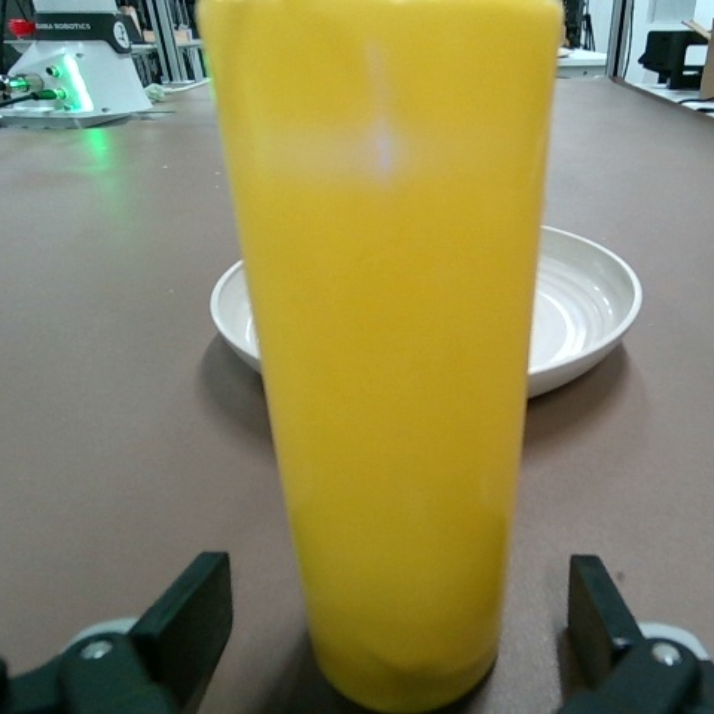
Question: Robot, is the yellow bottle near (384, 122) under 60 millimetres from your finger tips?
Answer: nope

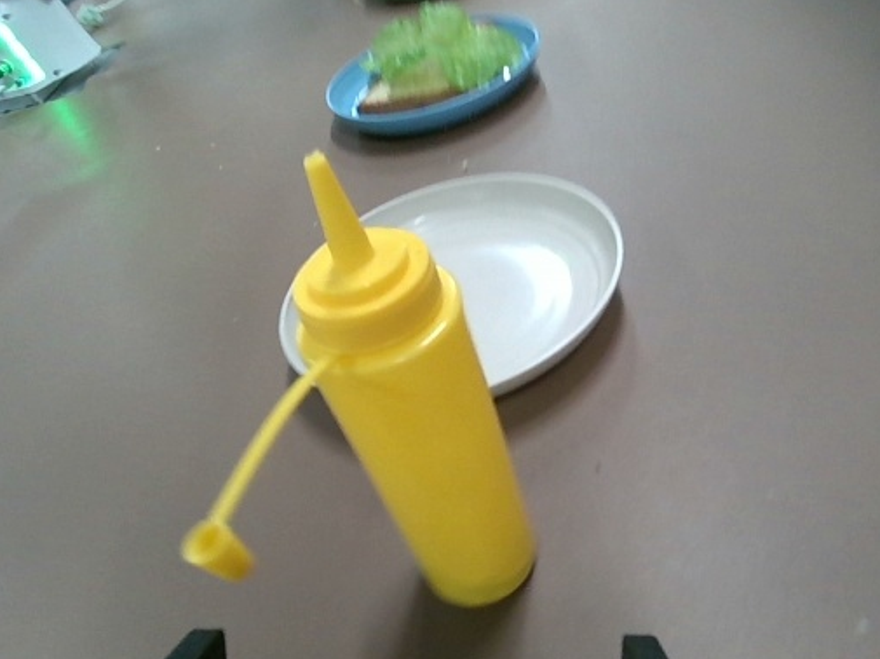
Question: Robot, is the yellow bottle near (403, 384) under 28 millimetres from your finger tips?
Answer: nope

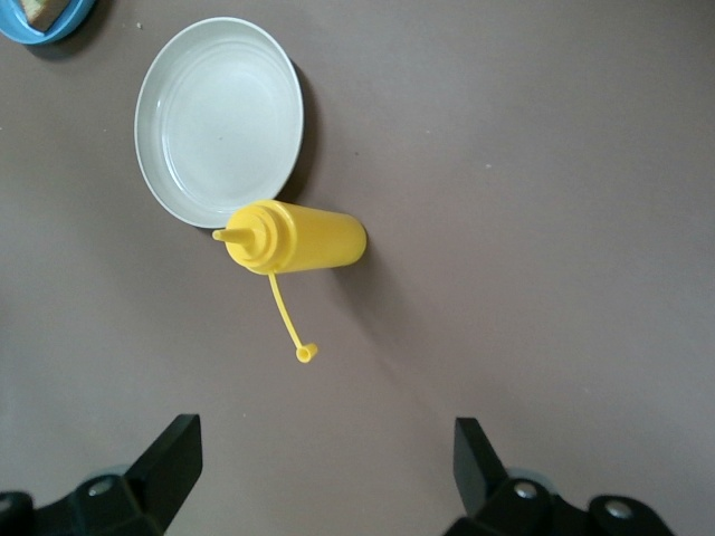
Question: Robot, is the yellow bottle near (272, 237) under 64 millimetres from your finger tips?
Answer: nope

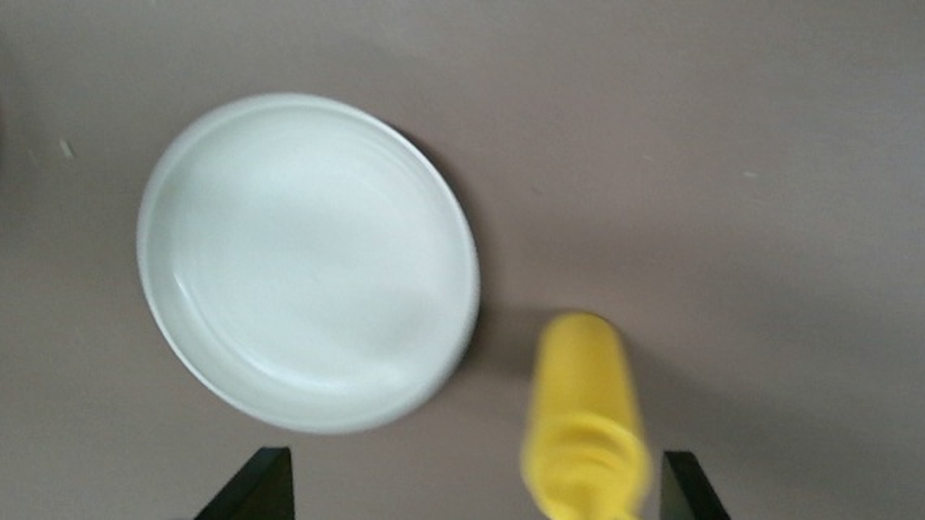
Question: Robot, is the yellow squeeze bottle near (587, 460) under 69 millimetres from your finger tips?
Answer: nope

